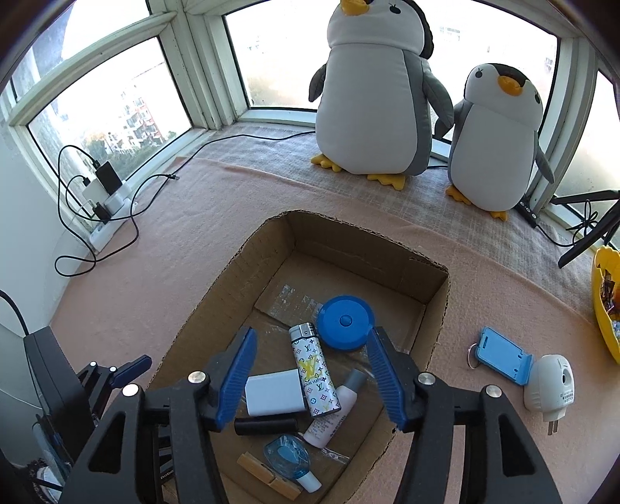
Compare pixel 308,116 with pixel 402,338: which one is closer to the camera?
1: pixel 308,116 2: pixel 402,338
2
Is it pixel 297,333 or pixel 438,176 that's farther from the camera?
1: pixel 297,333 2: pixel 438,176
2
In this picture, how far from the camera is pixel 370,391?
1: 10.3 inches 2: 7.0 inches
2
What's the camera's distance to pixel 236,456?
1: 6.1 inches 2: 3.3 inches
1
